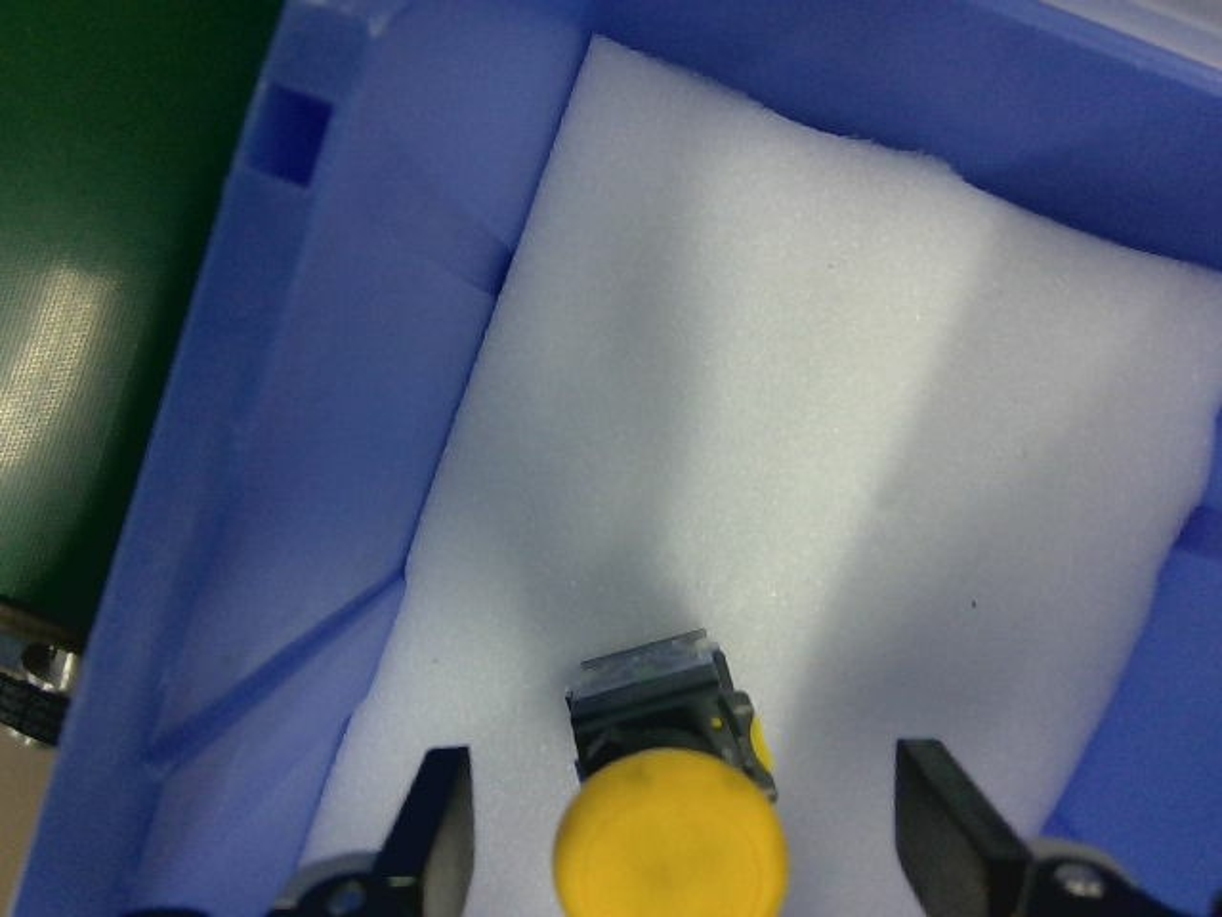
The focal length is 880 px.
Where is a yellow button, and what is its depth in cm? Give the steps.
Position in the image: (669, 835)
Opposite edges: (558, 832), (781, 832)
Size in the image = 781 − 558 = 223 px
Real size ≈ 3.4 cm
Distance from the camera = focal length × real size ÷ size in the image = 880 × 3.4 ÷ 223 = 13.4 cm
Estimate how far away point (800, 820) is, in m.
0.219
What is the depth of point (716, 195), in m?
0.206
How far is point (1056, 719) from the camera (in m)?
0.215
